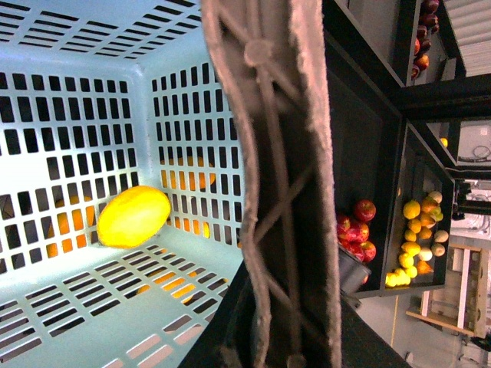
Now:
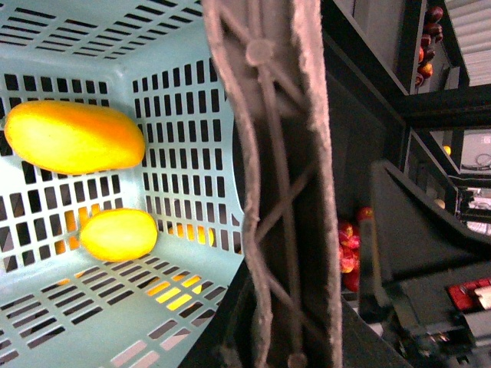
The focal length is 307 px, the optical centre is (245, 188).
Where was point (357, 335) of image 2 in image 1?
on the gripper
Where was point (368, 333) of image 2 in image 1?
on the gripper
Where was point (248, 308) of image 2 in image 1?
on the gripper
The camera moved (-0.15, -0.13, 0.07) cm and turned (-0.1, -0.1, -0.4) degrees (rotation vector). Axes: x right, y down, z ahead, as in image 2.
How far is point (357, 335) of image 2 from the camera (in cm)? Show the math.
Match in image 1: it moves with the camera, so can't triangulate
Depth ≈ 6.8 cm
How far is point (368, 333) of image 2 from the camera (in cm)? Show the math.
Match in image 1: it moves with the camera, so can't triangulate
Depth ≈ 6.8 cm
